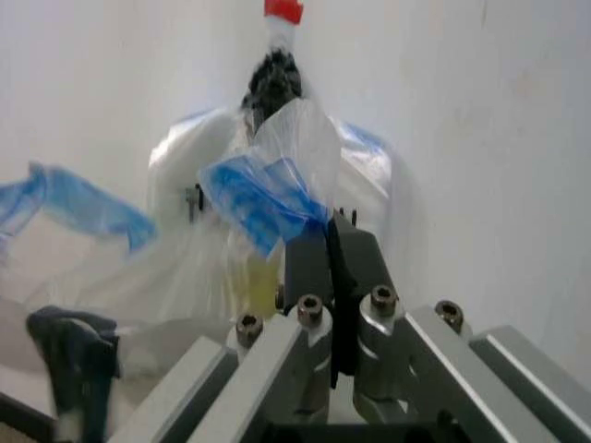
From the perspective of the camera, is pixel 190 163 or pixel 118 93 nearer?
pixel 190 163

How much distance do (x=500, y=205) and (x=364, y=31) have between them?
0.24 m

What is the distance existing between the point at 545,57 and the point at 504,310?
0.23 meters

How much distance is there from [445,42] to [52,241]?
28.67 inches

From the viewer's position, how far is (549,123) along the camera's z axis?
0.35 m

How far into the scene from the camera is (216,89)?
18.27 inches

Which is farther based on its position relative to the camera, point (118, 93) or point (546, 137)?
point (118, 93)

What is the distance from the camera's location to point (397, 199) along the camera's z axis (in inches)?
15.95

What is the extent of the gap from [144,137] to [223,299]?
0.842ft

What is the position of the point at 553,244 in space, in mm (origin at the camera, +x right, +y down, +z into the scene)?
(317, 17, 360)

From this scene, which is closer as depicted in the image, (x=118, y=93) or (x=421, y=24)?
(x=421, y=24)

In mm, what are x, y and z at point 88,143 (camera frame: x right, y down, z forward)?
(-376, -113, 546)

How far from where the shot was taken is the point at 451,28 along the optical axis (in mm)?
368

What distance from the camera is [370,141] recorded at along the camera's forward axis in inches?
15.09

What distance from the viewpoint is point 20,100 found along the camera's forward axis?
1.901 feet

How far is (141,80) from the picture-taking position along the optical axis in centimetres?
50.0

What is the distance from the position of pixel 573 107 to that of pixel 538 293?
16.9cm

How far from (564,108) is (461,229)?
0.15 metres

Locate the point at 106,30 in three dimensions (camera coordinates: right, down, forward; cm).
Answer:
(-32.0, -25.1, 51.0)

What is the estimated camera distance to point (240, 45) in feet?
1.46

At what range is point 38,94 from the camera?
1.857 feet
